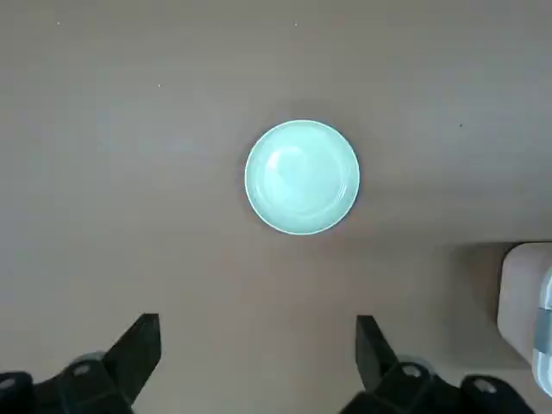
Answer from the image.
Q: What's farther from the viewpoint: the surface at 529,331 or the surface at 51,197?
A: the surface at 51,197
Q: Is the gap between the camera and the plate at 301,177 smaller than 1 m? (Y/N)
A: Y
Q: Quick one: depth of the surface at 266,167 (m)?
A: 0.591 m
Q: Guess how far the surface at 147,299 is from the lens. (Unit: m)
A: 0.647 m
Q: Along the viewing direction, how far away is the surface at 241,196 (m)?
A: 0.613 m
